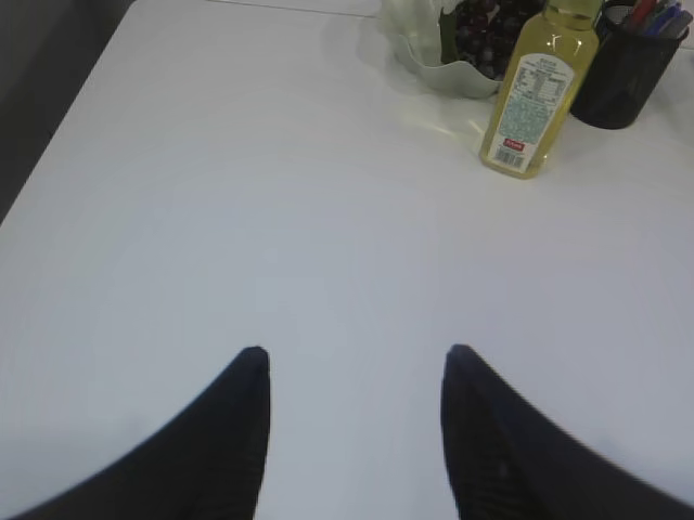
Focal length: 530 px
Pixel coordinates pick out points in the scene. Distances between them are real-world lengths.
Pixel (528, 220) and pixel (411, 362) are 18.5 centimetres apart.
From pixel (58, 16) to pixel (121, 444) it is 111.8 centimetres.
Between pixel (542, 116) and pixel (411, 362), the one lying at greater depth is pixel (542, 116).
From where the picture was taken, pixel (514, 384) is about 37.6 centimetres away.
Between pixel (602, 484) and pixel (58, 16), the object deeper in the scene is pixel (58, 16).
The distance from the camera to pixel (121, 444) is 33.4 centimetres.
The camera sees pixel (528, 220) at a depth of 47.8 centimetres.
